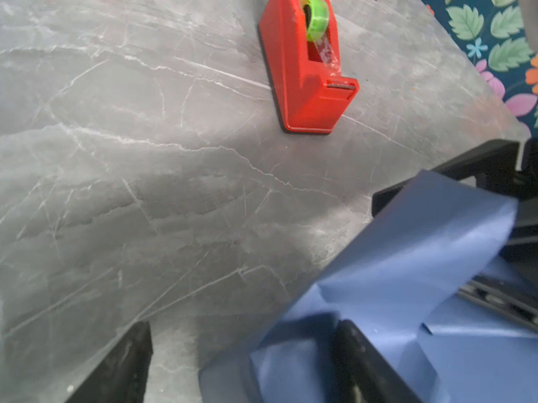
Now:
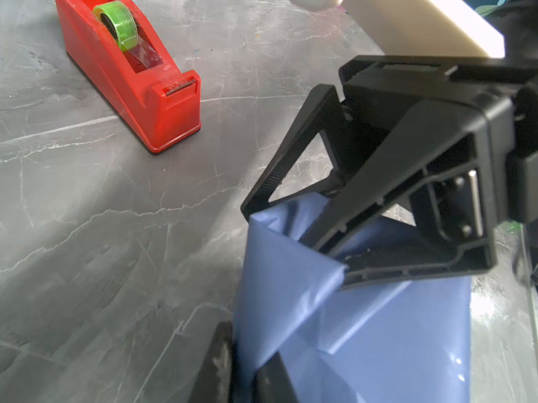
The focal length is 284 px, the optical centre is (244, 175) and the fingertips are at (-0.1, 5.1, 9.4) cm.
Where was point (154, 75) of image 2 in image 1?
[321, 68]
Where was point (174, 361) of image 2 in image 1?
[226, 291]
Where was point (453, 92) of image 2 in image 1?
out of view
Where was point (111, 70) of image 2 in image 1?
[290, 49]
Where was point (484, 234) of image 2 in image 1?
out of view
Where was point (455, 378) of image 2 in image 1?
out of view
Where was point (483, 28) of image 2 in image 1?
out of view
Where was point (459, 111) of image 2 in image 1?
out of view
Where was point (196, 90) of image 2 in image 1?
[349, 97]
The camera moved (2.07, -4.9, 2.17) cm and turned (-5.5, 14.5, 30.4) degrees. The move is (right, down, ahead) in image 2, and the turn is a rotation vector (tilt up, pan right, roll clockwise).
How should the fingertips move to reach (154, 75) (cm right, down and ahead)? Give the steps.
In image 1: (321, 68)
Lens distortion: small
With the camera's turn undone = (321, 68) rotated by (5.5, -14.5, -30.4) degrees = (179, 31)
Disparity in y = 31 - 75 = -44 px
Pixels from centre = 31 - 175 = -144 px
Depth = (focal length · move down - pixels from centre · move ahead) / disparity = (284 · (-4.9) - (-144) · 2.17) / (-44) = (-1391.6 - (-312.48)) / (-44) = -1079.12 / (-44) = 24.5 cm
Right of the camera ≈ -7.8 cm
Down from the camera ≈ -8.1 cm
From the fingertips = (right, down, depth) - fingertips = (-7.8, -8.1, 24.5) - (-0.1, 5.1, 9.4) = (-7.7, -13.2, 15.1) cm
Would closing now pinch that exact spot? no
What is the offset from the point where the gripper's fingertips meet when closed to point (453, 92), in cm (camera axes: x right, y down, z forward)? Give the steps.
In image 1: out of view, so can't triangulate
Estimated depth ≈ 9.5 cm
Right of the camera ≈ 7.0 cm
Down from the camera ≈ -2.6 cm
From the fingertips = (right, down, depth) - fingertips = (7.0, -2.6, 9.5) - (-0.1, 5.1, 9.4) = (7.1, -7.7, 0.1) cm
Would closing now pinch that exact spot? no
